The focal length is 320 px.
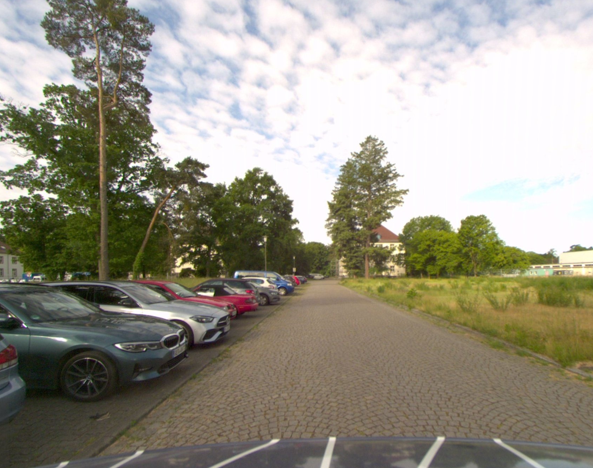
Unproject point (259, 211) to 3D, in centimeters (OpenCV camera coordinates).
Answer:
(-748, -468, 7322)

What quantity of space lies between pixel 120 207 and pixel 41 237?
99.1 feet

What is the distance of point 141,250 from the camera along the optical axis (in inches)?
1906

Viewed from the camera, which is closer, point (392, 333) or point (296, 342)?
point (296, 342)

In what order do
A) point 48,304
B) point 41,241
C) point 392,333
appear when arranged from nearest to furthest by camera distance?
point 48,304, point 392,333, point 41,241

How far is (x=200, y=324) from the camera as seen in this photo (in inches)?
272

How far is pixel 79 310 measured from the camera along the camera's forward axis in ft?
18.7

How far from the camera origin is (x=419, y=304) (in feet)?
45.9

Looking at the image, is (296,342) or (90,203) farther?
(90,203)

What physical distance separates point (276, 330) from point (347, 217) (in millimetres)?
55551

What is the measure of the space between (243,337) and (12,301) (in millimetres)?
5012

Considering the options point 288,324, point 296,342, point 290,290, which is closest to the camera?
point 296,342

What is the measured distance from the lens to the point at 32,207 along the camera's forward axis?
65776 millimetres

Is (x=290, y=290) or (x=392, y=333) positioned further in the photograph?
(x=290, y=290)

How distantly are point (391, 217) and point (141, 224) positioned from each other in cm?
4313

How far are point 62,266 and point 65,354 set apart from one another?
239ft

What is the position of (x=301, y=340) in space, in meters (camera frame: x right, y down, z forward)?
(0.18, 2.69, 7.84)

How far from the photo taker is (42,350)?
412cm

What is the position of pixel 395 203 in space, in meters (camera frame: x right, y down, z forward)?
(19.32, -5.81, 60.59)

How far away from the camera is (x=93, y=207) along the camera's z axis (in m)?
48.1

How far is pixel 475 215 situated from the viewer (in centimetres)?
5379

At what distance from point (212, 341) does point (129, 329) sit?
213 centimetres

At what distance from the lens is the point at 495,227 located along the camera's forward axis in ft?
170
